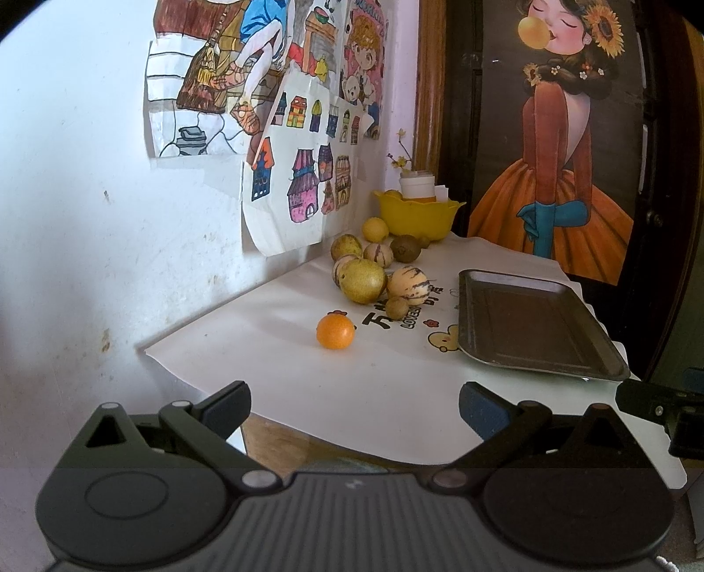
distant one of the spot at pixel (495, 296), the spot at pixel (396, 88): The spot at pixel (396, 88)
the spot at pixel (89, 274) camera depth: 7.7 inches
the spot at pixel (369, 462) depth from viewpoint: 7.8 inches
